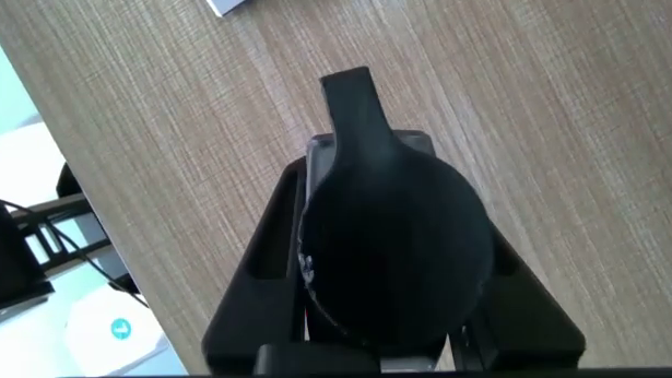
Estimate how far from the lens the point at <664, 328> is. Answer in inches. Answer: Looks like 7.1 in.
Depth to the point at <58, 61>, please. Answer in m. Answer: Approximately 0.197 m.
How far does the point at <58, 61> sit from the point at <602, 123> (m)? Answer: Straight line: 0.290 m.
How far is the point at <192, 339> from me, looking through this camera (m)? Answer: Depth: 0.196 m.
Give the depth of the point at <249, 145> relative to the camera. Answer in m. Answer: Approximately 0.191 m.
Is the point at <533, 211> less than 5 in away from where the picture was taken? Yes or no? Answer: No.
